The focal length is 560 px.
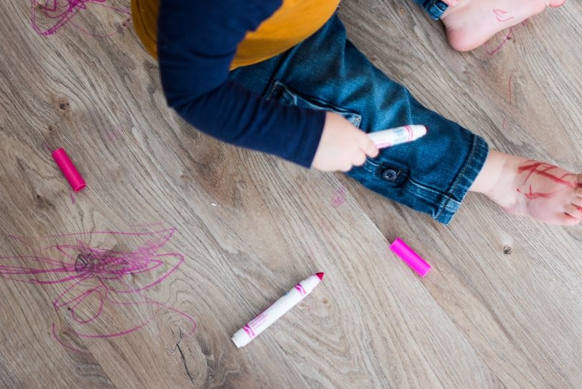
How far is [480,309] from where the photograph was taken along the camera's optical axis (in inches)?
31.8

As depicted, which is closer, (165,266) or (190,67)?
(190,67)

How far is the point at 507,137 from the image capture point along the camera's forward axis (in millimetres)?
829

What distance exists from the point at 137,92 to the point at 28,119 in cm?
16

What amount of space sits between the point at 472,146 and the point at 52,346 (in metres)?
0.65

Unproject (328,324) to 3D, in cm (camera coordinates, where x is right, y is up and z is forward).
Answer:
(5, -19, 80)

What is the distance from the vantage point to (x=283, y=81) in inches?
29.5

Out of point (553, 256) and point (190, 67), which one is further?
point (553, 256)

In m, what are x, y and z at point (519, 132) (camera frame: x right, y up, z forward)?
(0.34, 0.09, 0.83)

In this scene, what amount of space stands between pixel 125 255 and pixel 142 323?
0.32ft

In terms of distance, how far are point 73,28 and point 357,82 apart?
1.42 ft

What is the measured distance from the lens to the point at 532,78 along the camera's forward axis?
839 mm

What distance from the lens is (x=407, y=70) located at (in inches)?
33.0

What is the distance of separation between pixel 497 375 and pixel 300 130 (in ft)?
1.56

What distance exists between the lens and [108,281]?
0.80m

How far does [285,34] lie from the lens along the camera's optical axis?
662 mm

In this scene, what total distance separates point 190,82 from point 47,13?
1.34 feet

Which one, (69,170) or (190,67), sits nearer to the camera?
(190,67)

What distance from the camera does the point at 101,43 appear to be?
2.71 feet

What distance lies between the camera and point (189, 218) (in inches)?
31.9

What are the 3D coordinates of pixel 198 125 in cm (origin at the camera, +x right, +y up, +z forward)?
(-10, 7, 60)
